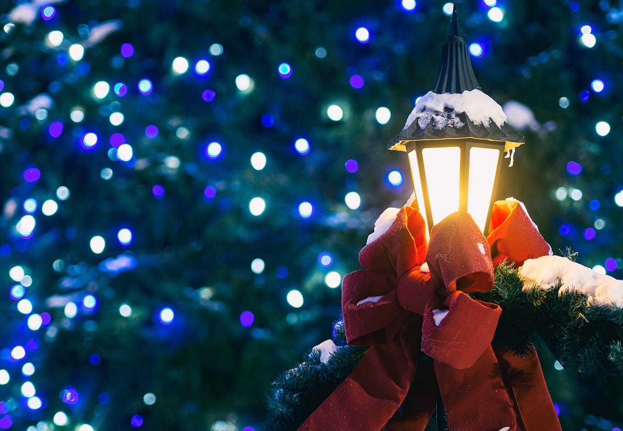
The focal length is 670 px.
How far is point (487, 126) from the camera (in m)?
1.022
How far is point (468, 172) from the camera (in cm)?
102.5
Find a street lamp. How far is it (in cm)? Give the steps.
Position in the image: (456, 140)
Opposite edges: (427, 239), (455, 3)
Size in pixels = √((455 − 427)² + (239 − 3)²) = 238 px
Actual size ≈ 37.0 cm
Distance from the camera = focal length × actual size / size in pixels = 670 × 37.0 / 238 = 104.2 cm
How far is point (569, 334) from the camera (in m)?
0.875
